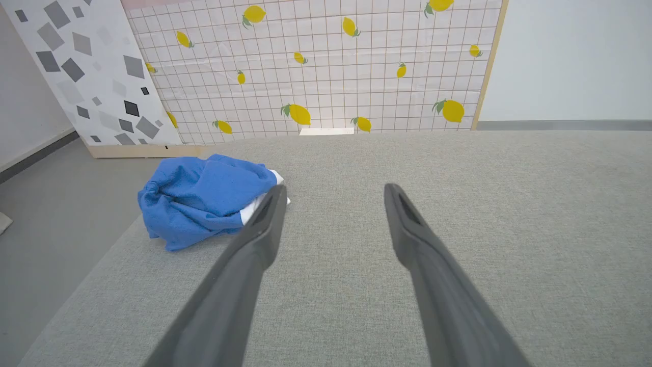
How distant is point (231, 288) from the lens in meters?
0.06

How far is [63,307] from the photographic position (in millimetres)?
252

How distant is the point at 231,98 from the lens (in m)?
0.97

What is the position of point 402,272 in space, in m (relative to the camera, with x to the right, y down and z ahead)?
(0.073, 0.095, 0.235)

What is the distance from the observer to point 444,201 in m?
0.30

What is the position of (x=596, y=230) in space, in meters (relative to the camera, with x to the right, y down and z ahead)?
(0.289, 0.062, 0.249)

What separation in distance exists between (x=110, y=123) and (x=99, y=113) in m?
0.06

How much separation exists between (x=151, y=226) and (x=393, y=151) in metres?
0.34

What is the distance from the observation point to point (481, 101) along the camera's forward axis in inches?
34.92

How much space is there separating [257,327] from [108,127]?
4.429 feet

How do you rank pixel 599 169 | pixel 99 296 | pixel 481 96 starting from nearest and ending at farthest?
pixel 99 296 < pixel 599 169 < pixel 481 96

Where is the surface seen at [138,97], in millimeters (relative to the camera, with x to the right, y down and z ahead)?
(-776, -312, 1005)

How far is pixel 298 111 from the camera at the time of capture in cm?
97.6

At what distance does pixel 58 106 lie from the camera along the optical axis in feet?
4.53

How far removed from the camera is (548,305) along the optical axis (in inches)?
7.87

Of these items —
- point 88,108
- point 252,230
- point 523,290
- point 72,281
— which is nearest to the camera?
point 252,230

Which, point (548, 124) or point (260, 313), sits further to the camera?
point (548, 124)

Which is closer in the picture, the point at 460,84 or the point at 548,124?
the point at 460,84

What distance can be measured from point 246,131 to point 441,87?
0.78m

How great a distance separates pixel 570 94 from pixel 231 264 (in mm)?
1450

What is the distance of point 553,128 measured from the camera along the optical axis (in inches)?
42.56

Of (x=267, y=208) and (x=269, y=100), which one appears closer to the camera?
(x=267, y=208)

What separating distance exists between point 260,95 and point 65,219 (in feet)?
2.90
